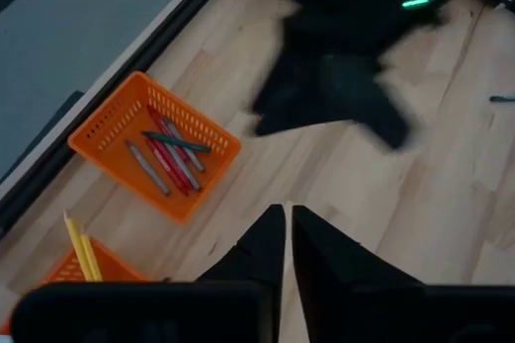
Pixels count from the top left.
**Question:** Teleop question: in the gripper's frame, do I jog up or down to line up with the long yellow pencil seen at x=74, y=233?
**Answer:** down

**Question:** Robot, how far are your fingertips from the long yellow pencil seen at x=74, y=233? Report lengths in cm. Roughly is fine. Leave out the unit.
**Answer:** 27

